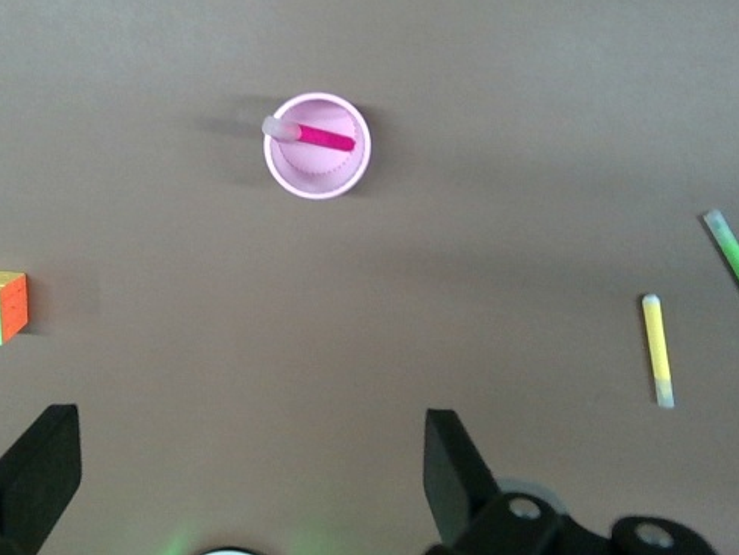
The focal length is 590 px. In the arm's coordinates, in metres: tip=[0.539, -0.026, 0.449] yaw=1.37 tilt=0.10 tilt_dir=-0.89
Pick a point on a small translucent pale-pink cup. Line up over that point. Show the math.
Small translucent pale-pink cup: at (317, 173)
Going straight down, the gripper lands at: (307, 209)
Error right in the picture ~ 0.011 m
Error up in the picture ~ 0.037 m
Picture right, in the arm's axes = (cos(yaw), sin(yaw)) = (cos(1.37), sin(1.37)) = (0.199, 0.980)
Picture up, in the arm's axes = (-sin(yaw), cos(yaw)) = (-0.980, 0.199)
Move = error right * picture right + error up * picture up = 0.011 * (0.199, 0.980) + 0.037 * (-0.980, 0.199) = (-0.034, 0.018) m
New position = tip + move = (0.539, -0.026) + (-0.034, 0.018) = (0.505, -0.008) m
Distance to move = sqrt((-0.034)**2 + 0.018**2) = 0.038 m
Lined up to begin with (within 0.02 m)? 0.038 >= 0.02, so no
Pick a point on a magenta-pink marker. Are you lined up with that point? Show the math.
Magenta-pink marker: at (314, 134)
Going straight down, the gripper lands at: (307, 209)
Error right in the picture ~ 0.010 m
Error up in the picture ~ 0.077 m
Picture right, in the arm's axes = (cos(yaw), sin(yaw)) = (cos(1.37), sin(1.37)) = (0.199, 0.980)
Picture up, in the arm's axes = (-sin(yaw), cos(yaw)) = (-0.980, 0.199)
Move = error right * picture right + error up * picture up = 0.010 * (0.199, 0.980) + 0.077 * (-0.980, 0.199) = (-0.073, 0.025) m
New position = tip + move = (0.539, -0.026) + (-0.073, 0.025) = (0.466, -0.001) m
Distance to move = sqrt((-0.073)**2 + 0.025**2) = 0.077 m
Lined up (within 0.02 m)? 0.077 >= 0.02, so no
